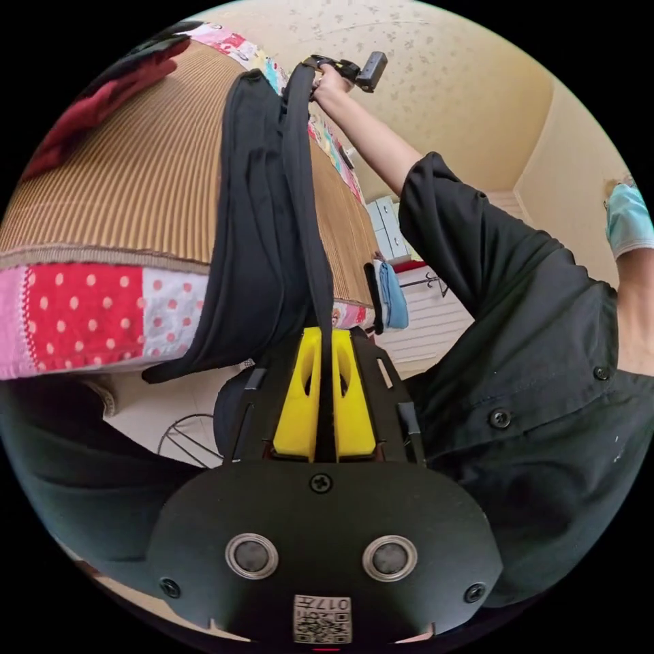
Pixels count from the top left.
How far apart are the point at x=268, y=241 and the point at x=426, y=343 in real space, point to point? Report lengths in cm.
305.6cm
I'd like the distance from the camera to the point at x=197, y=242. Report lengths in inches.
6.8in
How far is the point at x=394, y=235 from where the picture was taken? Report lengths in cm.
230.6cm
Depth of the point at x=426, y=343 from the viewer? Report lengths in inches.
111.2in
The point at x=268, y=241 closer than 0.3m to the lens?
yes
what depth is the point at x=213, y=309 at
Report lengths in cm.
19.4cm
